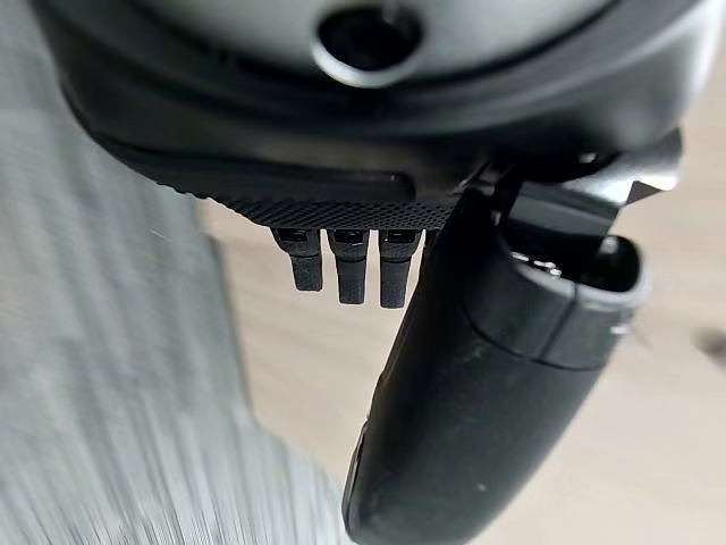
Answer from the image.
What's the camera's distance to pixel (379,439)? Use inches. Maybe 3.4 in.
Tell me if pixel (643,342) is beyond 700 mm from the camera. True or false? False
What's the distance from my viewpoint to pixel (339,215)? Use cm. I'd say 9.1 cm.
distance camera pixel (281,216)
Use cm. 9.1 cm from the camera.
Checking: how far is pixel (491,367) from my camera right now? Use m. About 0.065 m.
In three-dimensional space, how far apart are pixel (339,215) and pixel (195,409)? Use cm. It comes to 85.4 cm.
